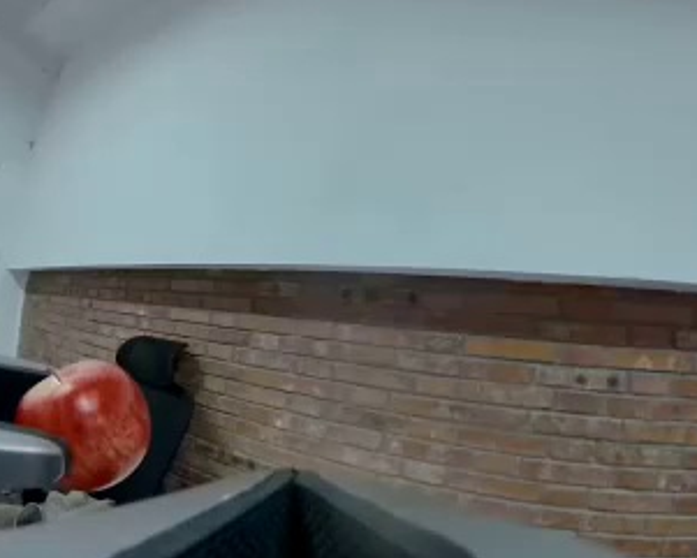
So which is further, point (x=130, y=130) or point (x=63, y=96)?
Point (x=63, y=96)
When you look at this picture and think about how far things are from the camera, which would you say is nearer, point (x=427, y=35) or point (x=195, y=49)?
Point (x=427, y=35)
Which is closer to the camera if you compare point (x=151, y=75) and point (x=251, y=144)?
Point (x=251, y=144)
